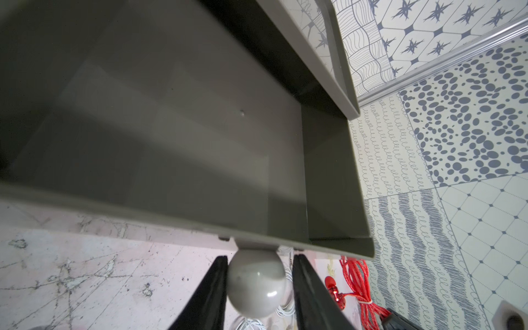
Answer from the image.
the pale ball knob fingertip range:
15 mm
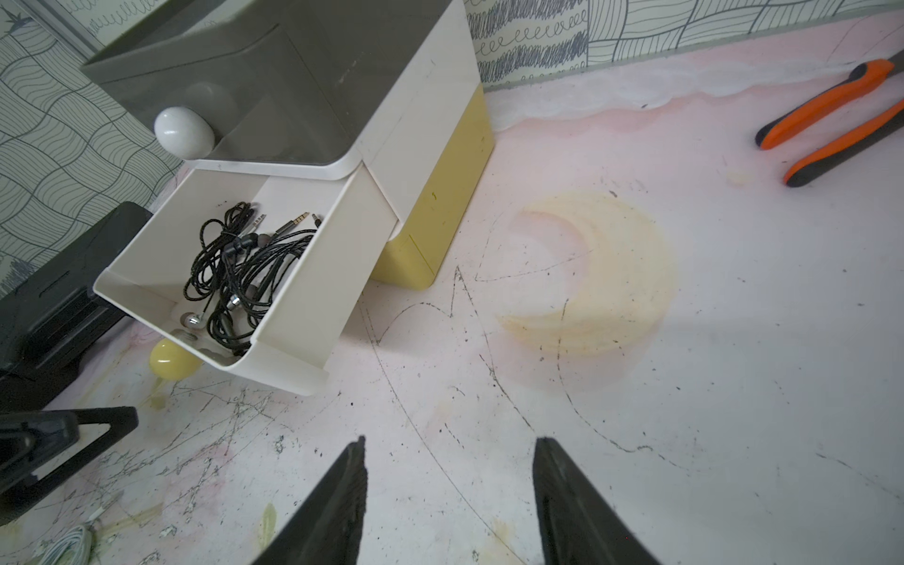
the white knob fingertip range:
225 mm
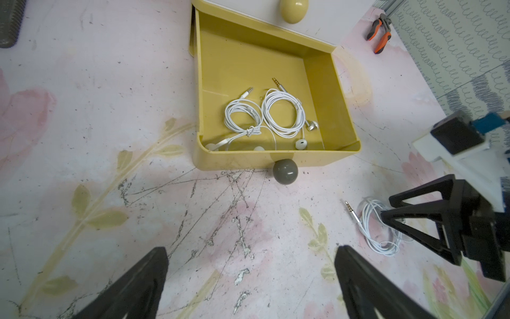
the grey ball knob seen at (x=285, y=167) fingertip range:
114 mm
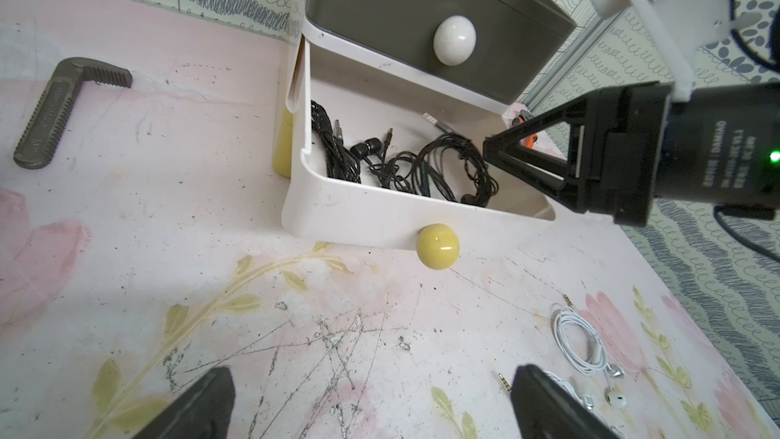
the white drawer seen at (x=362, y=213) fingertip range:
98 mm
